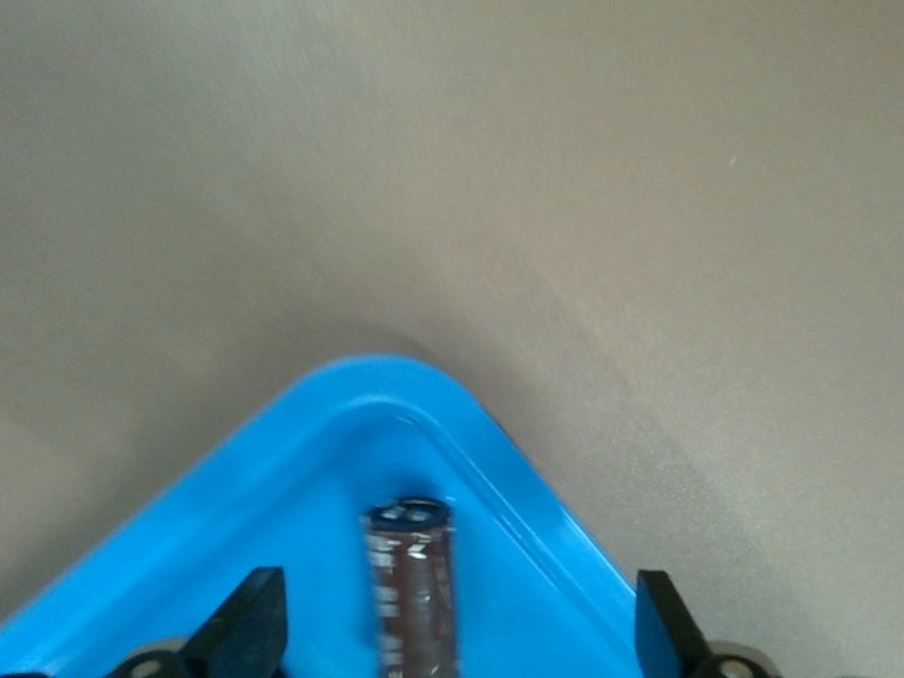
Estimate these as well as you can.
How much more must the gripper move forward for its fingers to be level with the electrolytic capacitor?
Close to 1.8 cm.
My fingers vs the electrolytic capacitor: how far apart, left to right?
Maybe 1.7 cm left.
